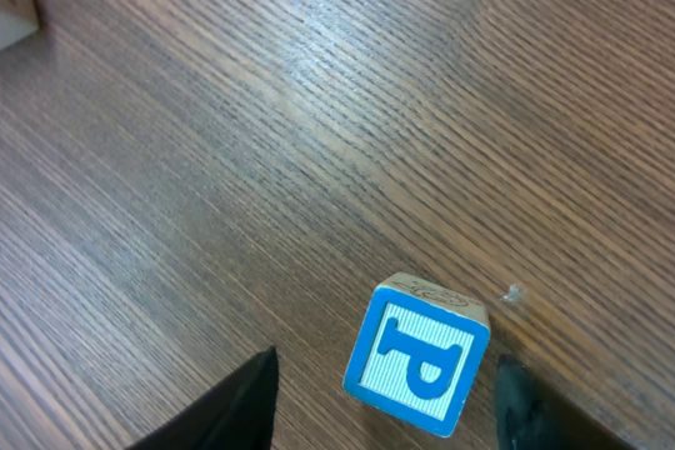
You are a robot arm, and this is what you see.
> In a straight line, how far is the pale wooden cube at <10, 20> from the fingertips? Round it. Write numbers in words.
Nineteen centimetres
